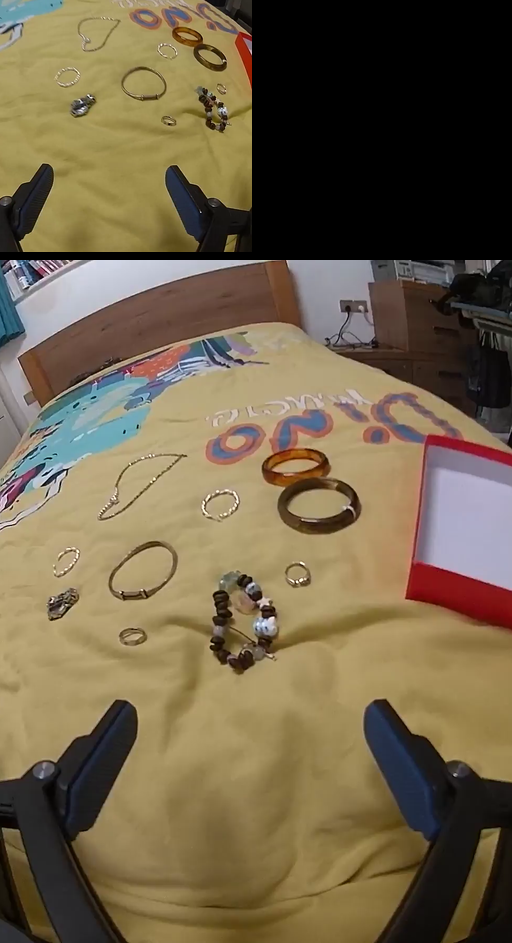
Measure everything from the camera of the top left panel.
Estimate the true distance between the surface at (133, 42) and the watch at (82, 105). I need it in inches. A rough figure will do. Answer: Around 7 inches
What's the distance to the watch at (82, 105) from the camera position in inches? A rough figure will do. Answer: Around 9 inches
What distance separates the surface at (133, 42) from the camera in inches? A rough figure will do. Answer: Around 12 inches
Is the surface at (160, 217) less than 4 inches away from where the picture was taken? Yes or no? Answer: No
